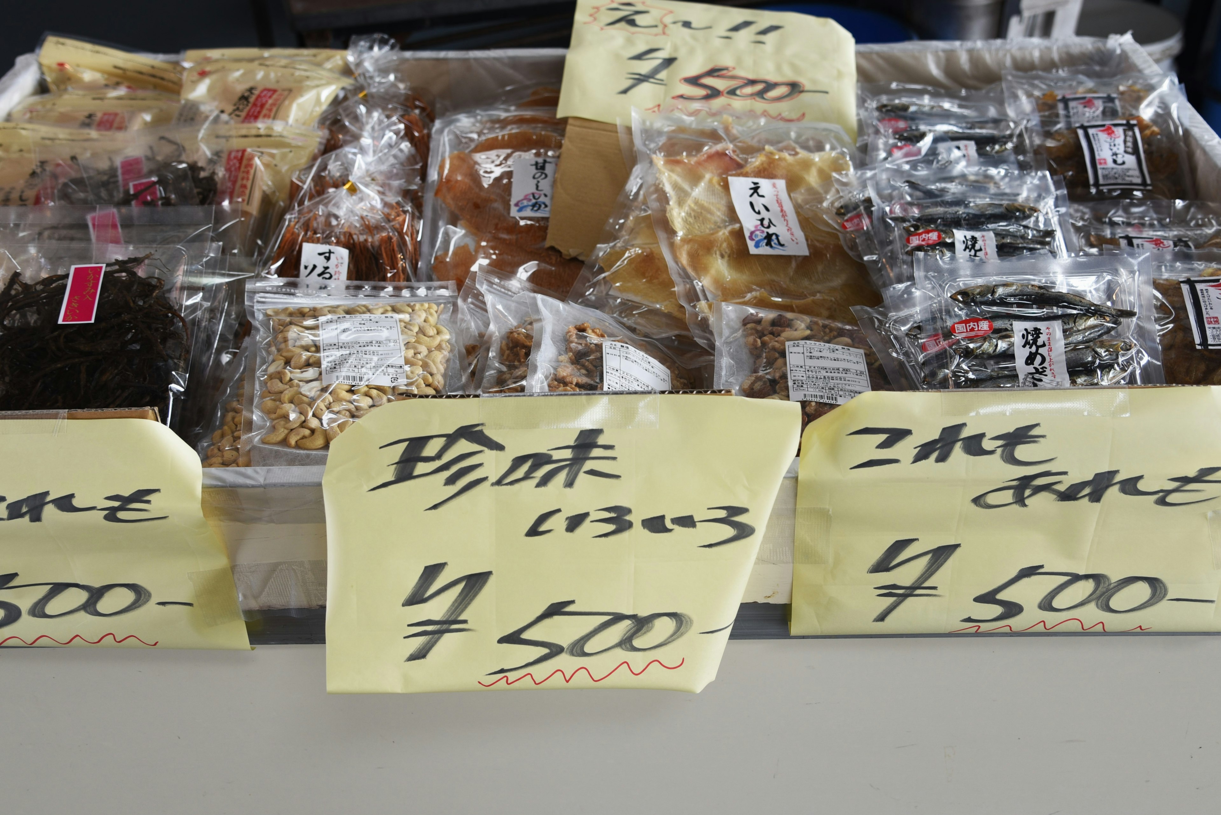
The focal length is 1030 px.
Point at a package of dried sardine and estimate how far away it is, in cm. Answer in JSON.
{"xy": [1037, 321], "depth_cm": 76.5}
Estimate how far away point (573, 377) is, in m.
0.77
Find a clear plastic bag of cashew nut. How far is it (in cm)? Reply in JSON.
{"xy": [342, 359], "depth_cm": 78.4}
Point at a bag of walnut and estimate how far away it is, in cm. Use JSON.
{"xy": [793, 358], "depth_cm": 77.1}
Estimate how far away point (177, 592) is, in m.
0.68
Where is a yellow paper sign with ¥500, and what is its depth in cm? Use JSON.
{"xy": [546, 538], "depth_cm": 64.8}
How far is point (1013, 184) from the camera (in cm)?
95.3
